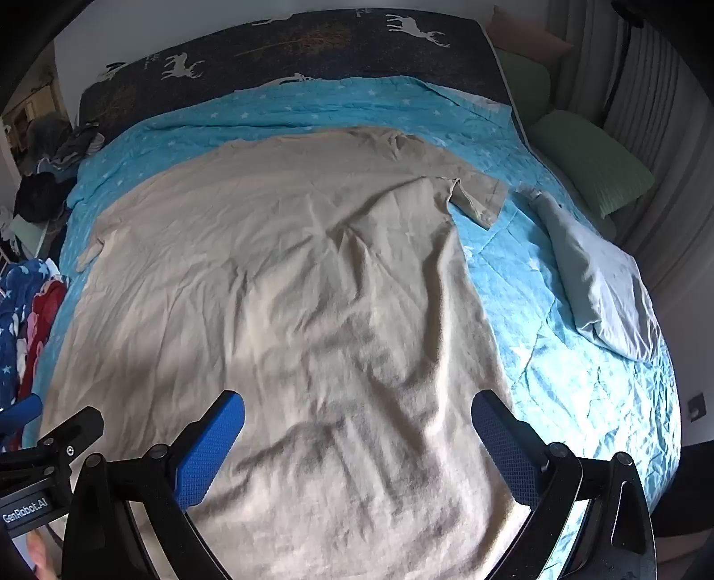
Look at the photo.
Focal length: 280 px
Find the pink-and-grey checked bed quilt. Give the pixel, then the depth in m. Not in view
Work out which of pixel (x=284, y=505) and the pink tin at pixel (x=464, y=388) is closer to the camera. Not visible
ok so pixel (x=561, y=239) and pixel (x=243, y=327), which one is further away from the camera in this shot pixel (x=561, y=239)
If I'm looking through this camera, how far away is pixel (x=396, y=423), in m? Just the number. 0.169
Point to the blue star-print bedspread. (x=557, y=357)
